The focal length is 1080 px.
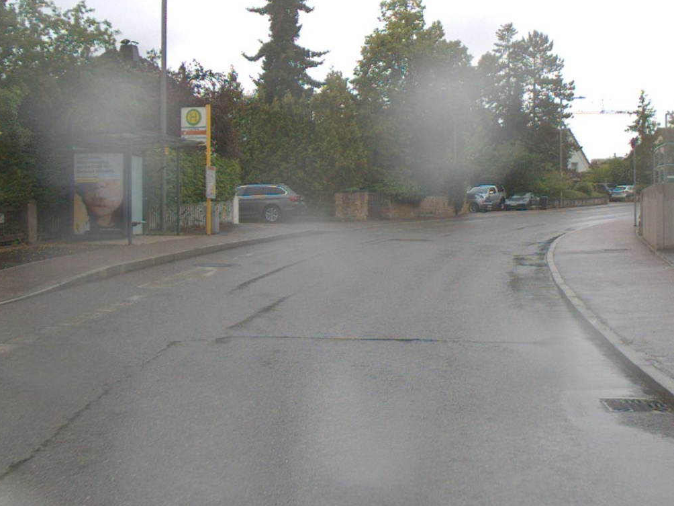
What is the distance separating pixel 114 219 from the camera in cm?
2401

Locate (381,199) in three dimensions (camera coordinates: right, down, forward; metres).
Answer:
(2.12, -2.39, 51.03)

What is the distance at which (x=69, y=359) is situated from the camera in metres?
9.77

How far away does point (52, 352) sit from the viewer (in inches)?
396

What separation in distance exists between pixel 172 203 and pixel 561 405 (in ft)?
78.4

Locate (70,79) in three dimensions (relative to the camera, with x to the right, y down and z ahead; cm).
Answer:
(-556, -344, 2254)

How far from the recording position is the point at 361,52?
56.2 meters

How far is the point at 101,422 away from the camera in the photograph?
23.8 feet

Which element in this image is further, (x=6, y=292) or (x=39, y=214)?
(x=39, y=214)

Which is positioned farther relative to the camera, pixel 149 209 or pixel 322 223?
pixel 322 223

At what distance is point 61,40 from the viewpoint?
2237 centimetres

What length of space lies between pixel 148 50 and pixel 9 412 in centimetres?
2672

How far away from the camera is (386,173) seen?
51759mm

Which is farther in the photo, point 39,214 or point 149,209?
point 149,209

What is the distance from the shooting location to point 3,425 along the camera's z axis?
7.06m

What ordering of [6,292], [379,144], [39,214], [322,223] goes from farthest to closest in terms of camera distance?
1. [379,144]
2. [322,223]
3. [39,214]
4. [6,292]

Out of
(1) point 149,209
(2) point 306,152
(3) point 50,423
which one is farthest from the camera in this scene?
(2) point 306,152

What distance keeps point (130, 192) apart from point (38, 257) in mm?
5077

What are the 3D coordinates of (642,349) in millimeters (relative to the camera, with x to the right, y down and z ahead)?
(2858, 857, 10153)

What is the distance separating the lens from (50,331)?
11544mm

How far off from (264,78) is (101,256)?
3429cm

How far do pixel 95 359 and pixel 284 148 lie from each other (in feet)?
129

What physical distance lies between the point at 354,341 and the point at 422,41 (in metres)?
44.3
